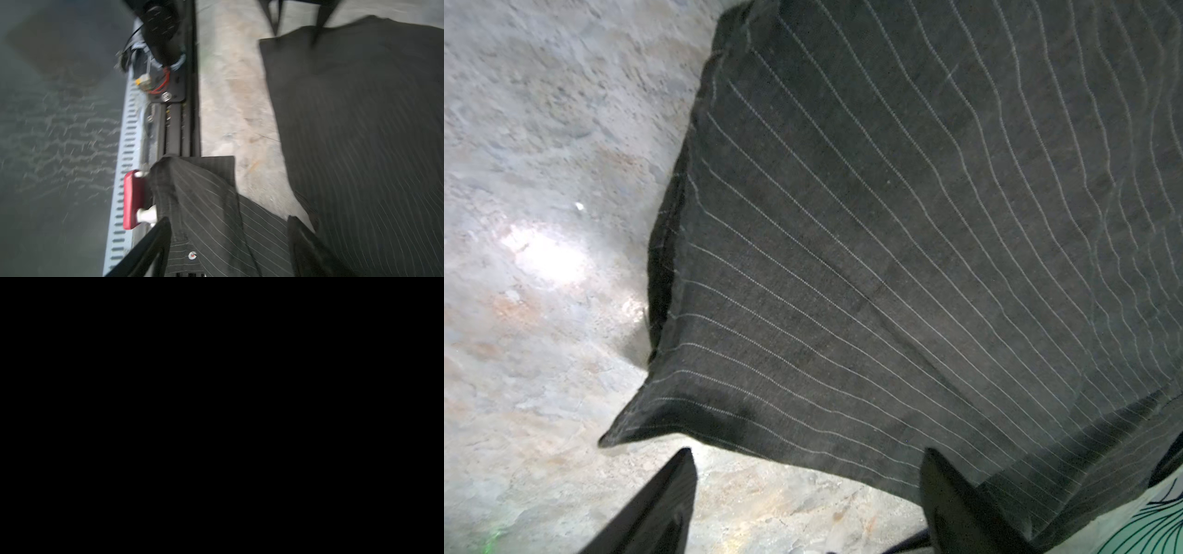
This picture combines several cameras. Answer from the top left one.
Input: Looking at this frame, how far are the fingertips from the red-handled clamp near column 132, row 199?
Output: approximately 18.4 centimeters
